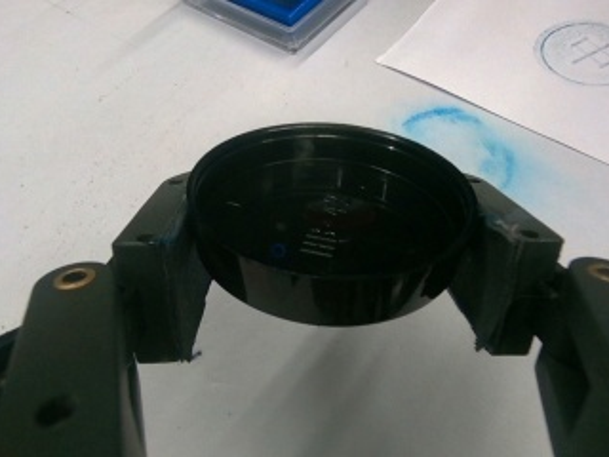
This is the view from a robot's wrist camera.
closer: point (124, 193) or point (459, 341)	point (459, 341)
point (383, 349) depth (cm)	13.0
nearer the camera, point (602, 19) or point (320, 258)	point (320, 258)
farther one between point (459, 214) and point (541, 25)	point (541, 25)
